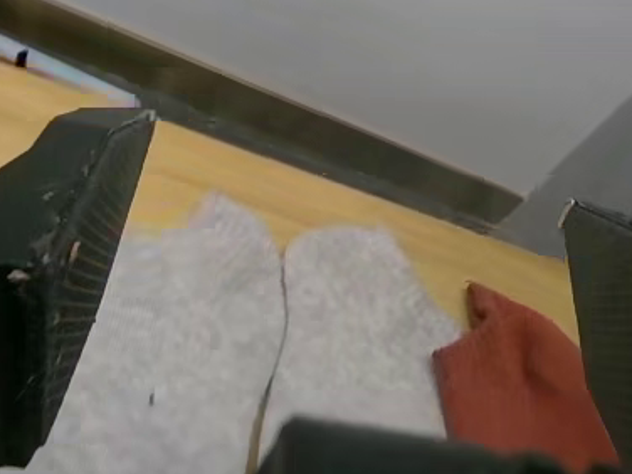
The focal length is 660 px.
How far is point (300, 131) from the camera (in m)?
1.208
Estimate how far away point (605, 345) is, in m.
0.089
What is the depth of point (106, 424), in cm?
21.3
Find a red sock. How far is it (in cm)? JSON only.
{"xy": [515, 395], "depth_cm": 25.6}
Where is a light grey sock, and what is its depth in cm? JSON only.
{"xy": [365, 323], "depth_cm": 26.1}
